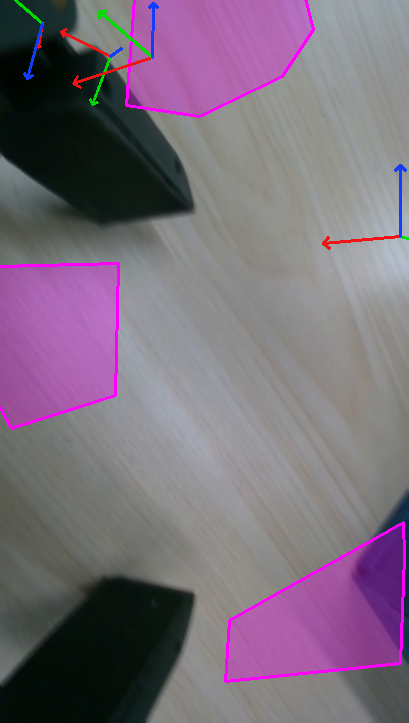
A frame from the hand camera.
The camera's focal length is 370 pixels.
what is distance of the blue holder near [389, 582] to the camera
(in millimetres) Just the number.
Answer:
127
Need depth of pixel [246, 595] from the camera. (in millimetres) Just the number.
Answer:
118
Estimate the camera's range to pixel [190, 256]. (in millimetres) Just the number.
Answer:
111
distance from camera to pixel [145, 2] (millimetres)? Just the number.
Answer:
105
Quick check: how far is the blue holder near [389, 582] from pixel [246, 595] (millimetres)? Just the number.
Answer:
51
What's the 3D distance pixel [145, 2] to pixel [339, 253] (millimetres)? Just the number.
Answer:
98
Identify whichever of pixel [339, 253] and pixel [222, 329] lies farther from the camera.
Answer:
pixel [339, 253]
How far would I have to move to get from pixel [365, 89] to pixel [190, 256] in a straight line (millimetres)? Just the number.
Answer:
108
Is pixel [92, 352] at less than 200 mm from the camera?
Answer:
yes
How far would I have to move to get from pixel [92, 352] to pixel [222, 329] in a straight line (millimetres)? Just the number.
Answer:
40
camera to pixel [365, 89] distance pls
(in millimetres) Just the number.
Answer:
146
